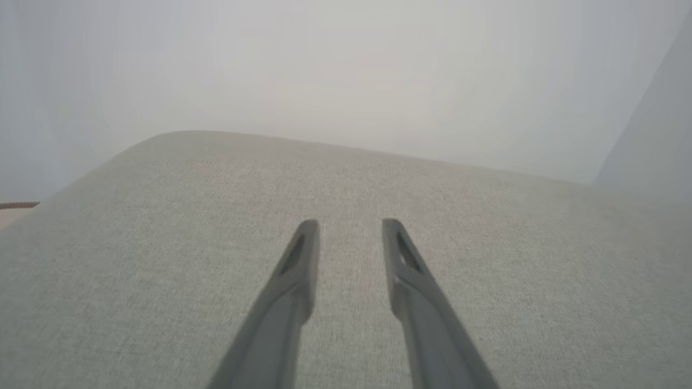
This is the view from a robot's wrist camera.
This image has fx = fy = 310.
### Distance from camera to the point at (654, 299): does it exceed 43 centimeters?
nope

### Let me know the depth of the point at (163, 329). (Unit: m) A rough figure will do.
0.22 meters

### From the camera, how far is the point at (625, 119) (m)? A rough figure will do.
0.69 meters

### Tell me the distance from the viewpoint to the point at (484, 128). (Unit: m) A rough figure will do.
0.71 meters

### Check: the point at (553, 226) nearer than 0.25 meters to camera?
nope

